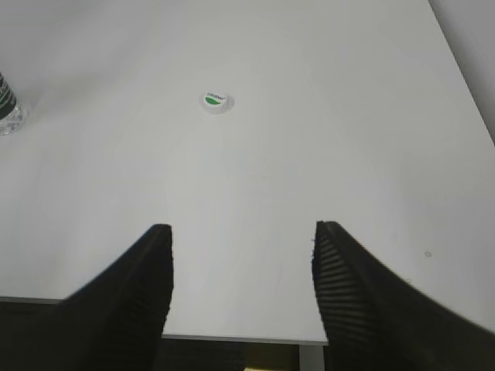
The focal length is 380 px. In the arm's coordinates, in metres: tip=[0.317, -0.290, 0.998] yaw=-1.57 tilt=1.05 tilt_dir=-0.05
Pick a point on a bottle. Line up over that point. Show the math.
Bottle: pixel (12, 114)
Spot straight below the gripper: (217, 368)
Error right in the image ≈ -0.239 m
Error up in the image ≈ 0.263 m
Image right, in the arm's axes = (cos(yaw), sin(yaw)) = (cos(-1.57), sin(-1.57)) = (0.001, -1.000)
Image up, in the arm's axes = (-sin(yaw), cos(yaw)) = (1.000, 0.001)
Move = error right × image right + error up × image up = -0.239 × (0.001, -1.000) + 0.263 × (1.000, 0.001) = (0.263, 0.239) m
Target = tip + move = (0.317, -0.290) + (0.263, 0.239) = (0.580, -0.051) m
Length of the move = √(0.263² + 0.239²) = 0.355 m
Lined up to begin with (within 0.02 m)? 0.355 ≥ 0.02, so no
